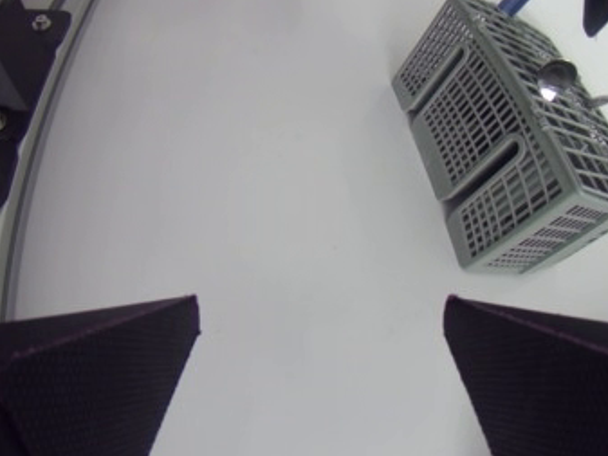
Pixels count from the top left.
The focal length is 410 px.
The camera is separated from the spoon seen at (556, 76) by 23.9 cm.
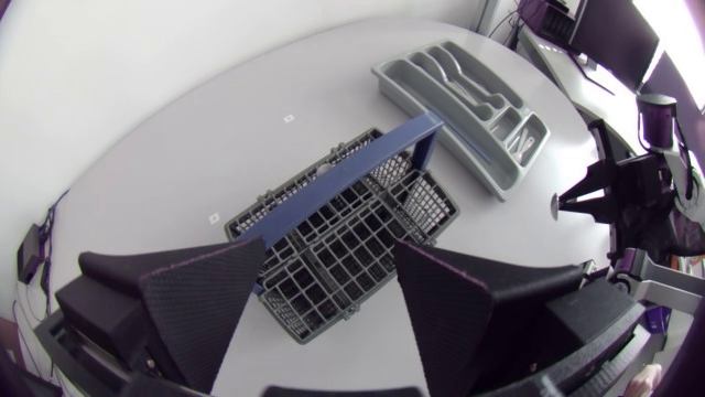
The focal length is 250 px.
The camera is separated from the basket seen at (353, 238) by 24.3 cm.
